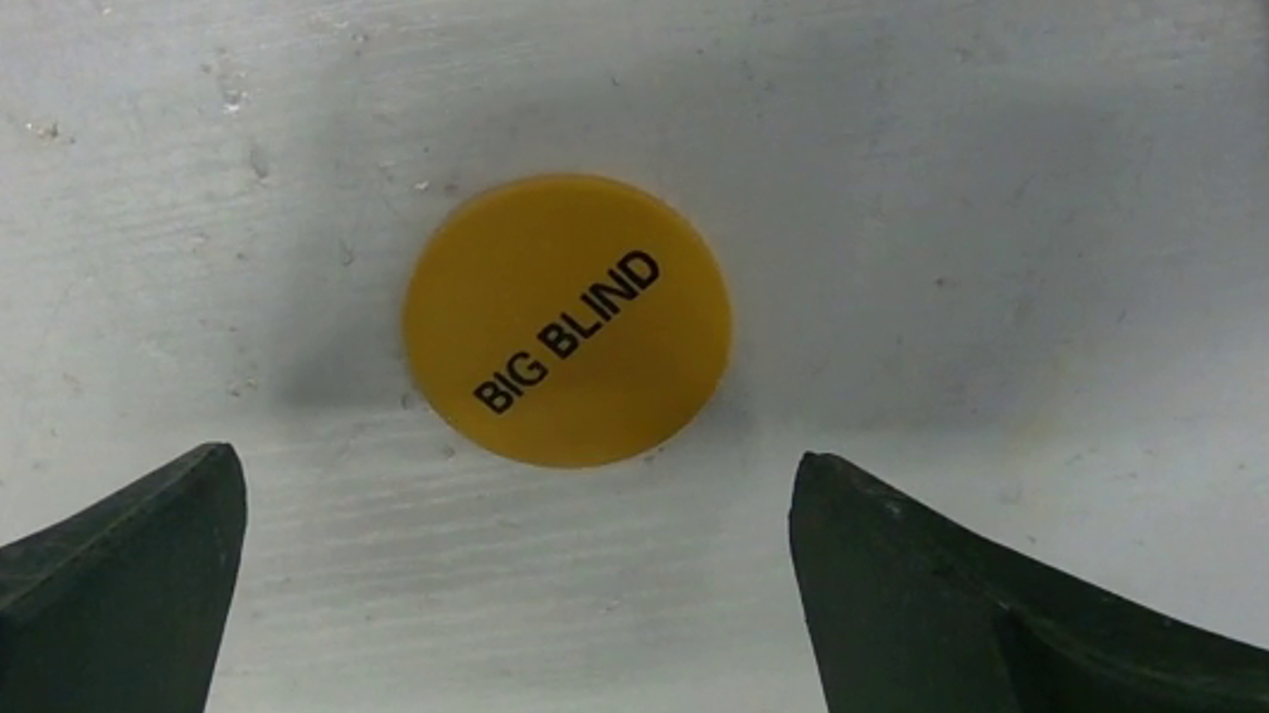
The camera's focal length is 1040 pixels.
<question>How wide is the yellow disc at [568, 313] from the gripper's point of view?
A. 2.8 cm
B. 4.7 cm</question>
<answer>B</answer>
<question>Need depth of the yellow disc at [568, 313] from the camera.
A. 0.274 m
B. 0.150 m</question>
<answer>B</answer>
